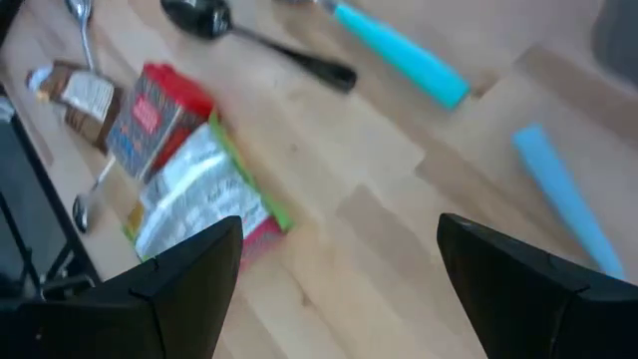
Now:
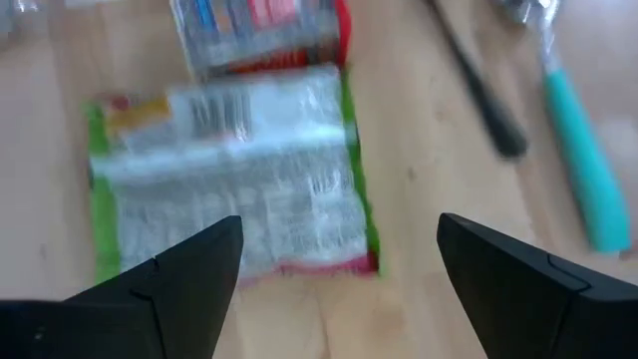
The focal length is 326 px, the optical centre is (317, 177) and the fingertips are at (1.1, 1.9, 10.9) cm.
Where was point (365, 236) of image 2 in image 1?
[263, 208]
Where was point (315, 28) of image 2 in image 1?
[175, 108]
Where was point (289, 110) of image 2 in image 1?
[180, 167]
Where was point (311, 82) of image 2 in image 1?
[189, 142]
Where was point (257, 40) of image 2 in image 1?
[155, 141]
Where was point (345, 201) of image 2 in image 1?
[235, 195]
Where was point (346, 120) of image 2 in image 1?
[225, 147]
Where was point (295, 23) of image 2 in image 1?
[164, 116]
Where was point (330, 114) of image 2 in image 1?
[208, 151]
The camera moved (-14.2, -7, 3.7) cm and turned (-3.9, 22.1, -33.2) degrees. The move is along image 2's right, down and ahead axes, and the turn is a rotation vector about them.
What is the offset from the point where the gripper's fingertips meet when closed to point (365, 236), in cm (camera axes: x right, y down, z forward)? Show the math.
Same point in image 1: (263, 208)
Lens distortion: small
Without the rotation = (263, 208) rotated by (3.9, -22.1, 33.2) degrees = (122, 110)
Parallax in x = 122 − 365 = -243 px
Pixels from centre = 122 − 317 = -195 px
Depth = (focal length × move right − pixels from centre × move ahead) / parallax = (326 × (-14.2) − (-195) × 3.7) / (-243) = (-4629.2 − (-721.5)) / (-243) = -3907.7 / (-243) = 16.1 cm
Right of the camera = (x − centre x) × depth / focal length = (365 − 317) × 16.1 / 326 = 2.4 cm
Down from the camera = (y − centre y) × depth / focal length = (236 − 177) × 16.1 / 326 = 2.9 cm
From the fingertips = (right, down, depth) − fingertips = (2.4, 2.9, 16.1) − (1.1, 1.9, 10.9) = (1.3, 1.0, 5.2) cm
Is that point where the fingertips would close? no
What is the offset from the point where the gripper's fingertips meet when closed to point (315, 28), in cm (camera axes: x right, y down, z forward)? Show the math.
Same point in image 1: (175, 108)
Lens distortion: small
Without the rotation = (175, 108) rotated by (3.9, -22.1, 33.2) degrees = (83, -65)
Parallax in x = 83 − 315 = -232 px
Pixels from centre = 83 − 317 = -234 px
Depth = (focal length × move right − pixels from centre × move ahead) / parallax = (326 × (-14.2) − (-234) × 3.7) / (-232) = (-4629.2 − (-865.8)) / (-232) = -3763.4 / (-232) = 16.2 cm
Right of the camera = (x − centre x) × depth / focal length = (315 − 317) × 16.2 / 326 = -0.1 cm
Down from the camera = (y − centre y) × depth / focal length = (28 − 177) × 16.2 / 326 = -7.4 cm
From the fingertips = (right, down, depth) − fingertips = (-0.1, -7.4, 16.2) − (1.1, 1.9, 10.9) = (-1.2, -9.3, 5.3) cm
Is that point where the fingertips would close? no
